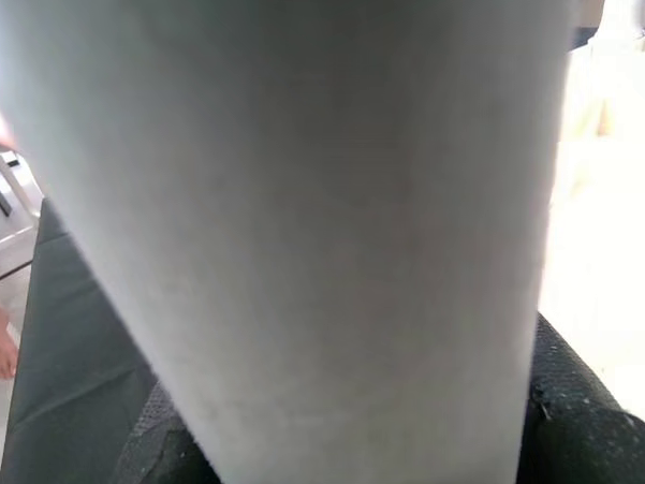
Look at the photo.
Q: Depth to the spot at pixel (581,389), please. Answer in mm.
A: ~61 mm.
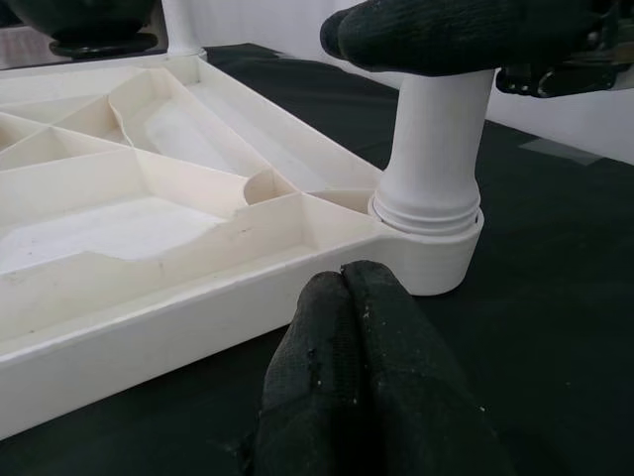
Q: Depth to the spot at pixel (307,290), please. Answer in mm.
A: ~83 mm.
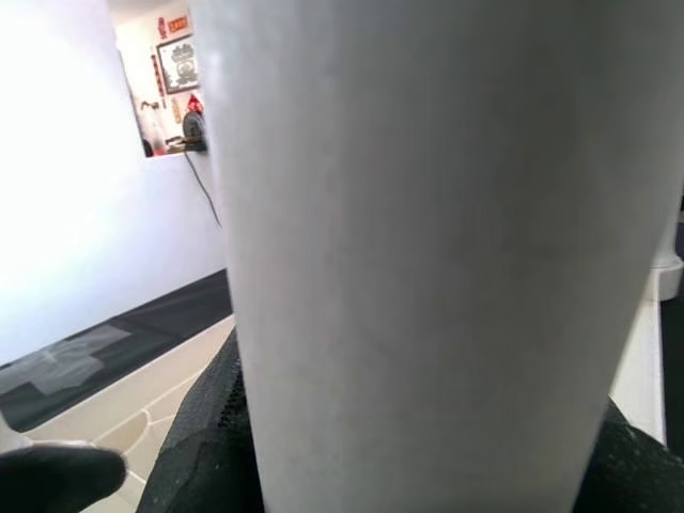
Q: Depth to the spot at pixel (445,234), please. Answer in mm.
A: ~44 mm.
